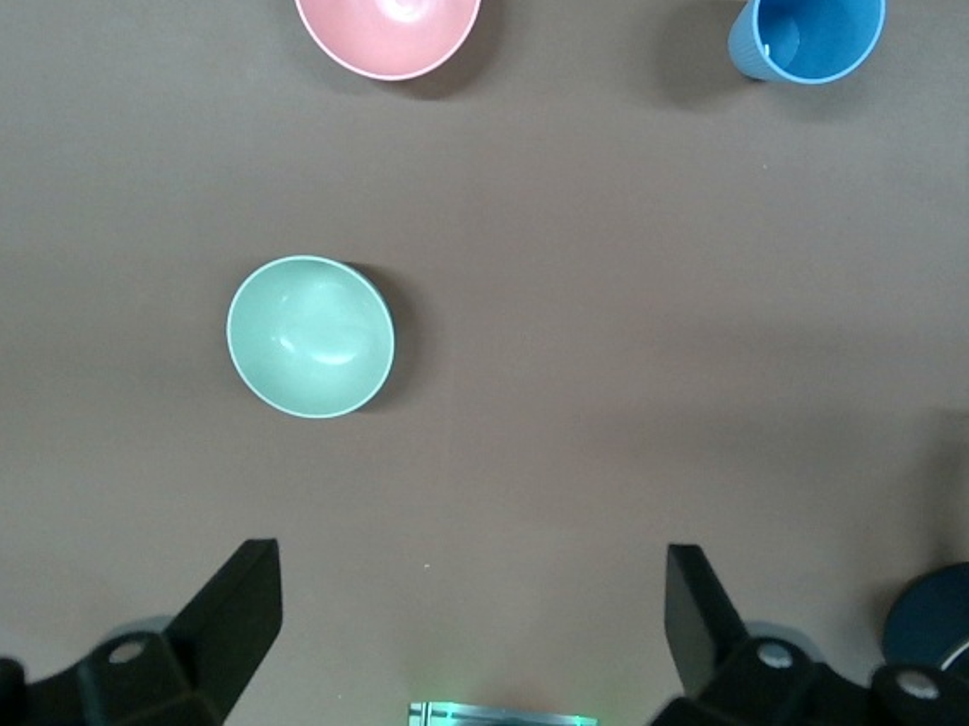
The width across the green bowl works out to 132 millimetres.
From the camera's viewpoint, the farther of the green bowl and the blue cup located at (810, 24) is the green bowl.
